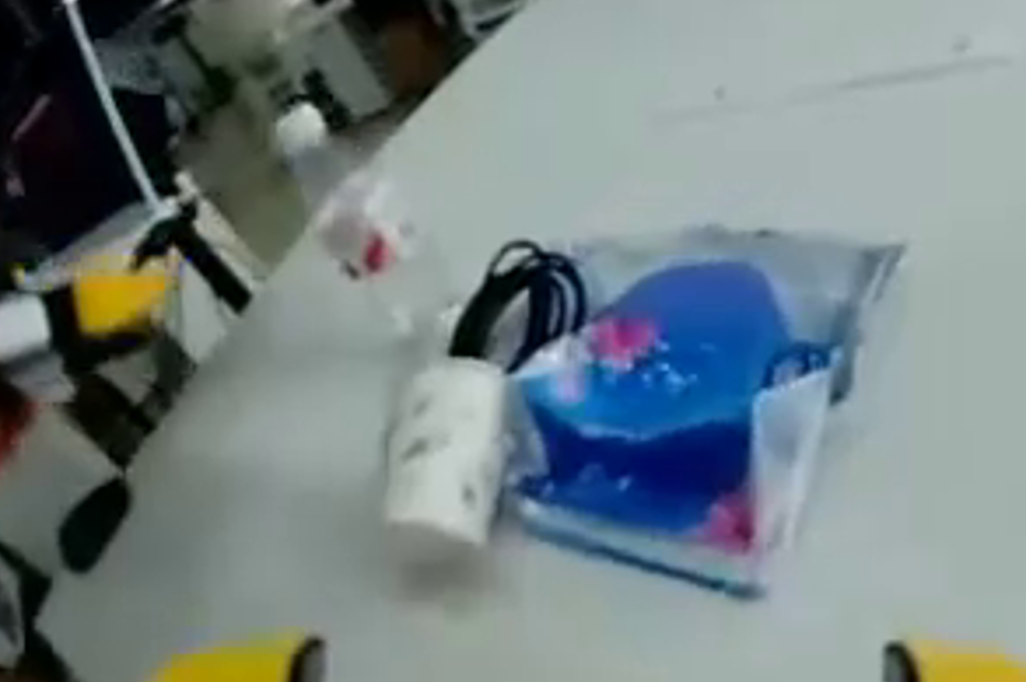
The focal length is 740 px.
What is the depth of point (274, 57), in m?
4.32
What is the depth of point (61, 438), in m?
1.52
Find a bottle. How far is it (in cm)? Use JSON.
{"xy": [358, 215], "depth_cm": 43.8}
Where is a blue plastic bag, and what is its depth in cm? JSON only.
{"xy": [670, 421], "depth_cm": 29.2}
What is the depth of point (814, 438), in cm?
26.8
